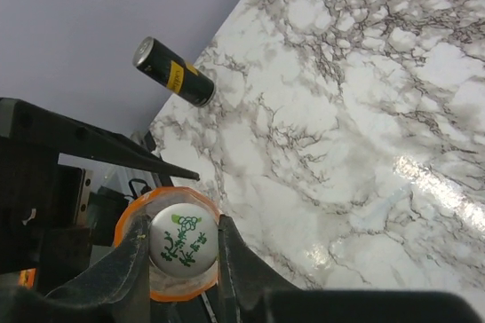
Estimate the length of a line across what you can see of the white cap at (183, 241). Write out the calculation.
True size ≈ 3.1 cm
Opposite edges: (183, 203), (183, 278)
Size in the image = 278 - 203 = 75 px
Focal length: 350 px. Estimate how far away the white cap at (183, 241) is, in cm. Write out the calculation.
Depth = focal length · true size / size in the image = 350 · 3.1 / 75 = 14.5 cm
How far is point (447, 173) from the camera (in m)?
0.308
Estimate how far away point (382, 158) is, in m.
0.357
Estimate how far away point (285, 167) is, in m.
0.449
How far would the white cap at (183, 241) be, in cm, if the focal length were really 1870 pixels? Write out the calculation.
Depth = focal length · true size / size in the image = 1870 · 3.1 / 75 = 77.3 cm
